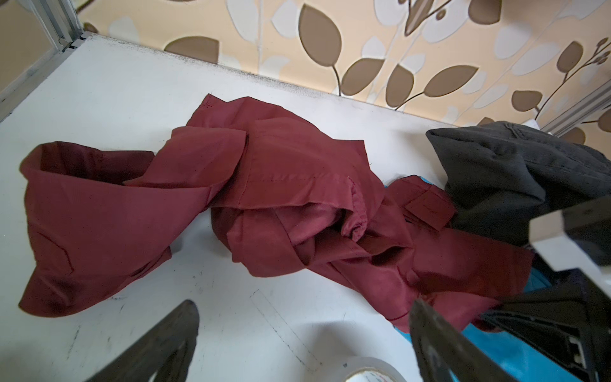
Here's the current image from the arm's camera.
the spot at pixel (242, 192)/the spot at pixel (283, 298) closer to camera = the spot at pixel (242, 192)
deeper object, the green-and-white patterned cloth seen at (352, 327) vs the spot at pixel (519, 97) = no green-and-white patterned cloth in view
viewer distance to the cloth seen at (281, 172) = 19.2cm
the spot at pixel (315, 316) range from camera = 22.6cm
